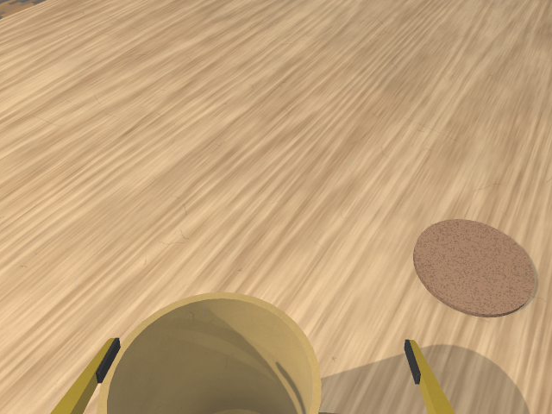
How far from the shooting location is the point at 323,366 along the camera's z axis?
0.951 ft

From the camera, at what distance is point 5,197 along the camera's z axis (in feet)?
1.276

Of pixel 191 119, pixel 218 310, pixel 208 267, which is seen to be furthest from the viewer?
pixel 191 119

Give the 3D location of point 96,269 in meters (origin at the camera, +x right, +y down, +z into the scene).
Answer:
(-0.124, 0.043, 0.340)

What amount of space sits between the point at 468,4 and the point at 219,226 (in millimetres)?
524

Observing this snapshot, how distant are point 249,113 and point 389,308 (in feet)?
0.798

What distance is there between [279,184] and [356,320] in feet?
0.455

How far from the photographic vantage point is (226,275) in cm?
33.7

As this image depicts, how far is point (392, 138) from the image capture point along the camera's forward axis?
446mm

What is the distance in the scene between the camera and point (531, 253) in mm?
351

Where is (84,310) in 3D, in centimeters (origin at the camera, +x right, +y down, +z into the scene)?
(-12.3, 6.7, 31.7)

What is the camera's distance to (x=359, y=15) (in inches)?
24.71

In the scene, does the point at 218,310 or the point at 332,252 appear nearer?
the point at 218,310

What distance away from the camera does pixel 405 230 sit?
14.41 inches

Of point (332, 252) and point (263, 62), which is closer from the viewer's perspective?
point (332, 252)

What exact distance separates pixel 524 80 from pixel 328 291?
14.60 inches

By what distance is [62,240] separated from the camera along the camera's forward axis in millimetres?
359
